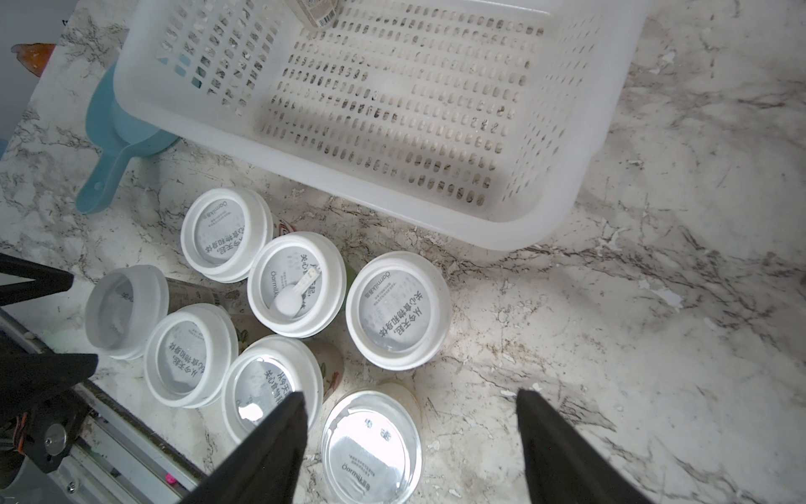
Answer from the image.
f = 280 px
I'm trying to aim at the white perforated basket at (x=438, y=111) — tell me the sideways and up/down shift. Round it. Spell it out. Right three centimetres, up eight centimetres.
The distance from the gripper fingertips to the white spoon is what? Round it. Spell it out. Fourteen centimetres.
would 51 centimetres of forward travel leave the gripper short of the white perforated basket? No.
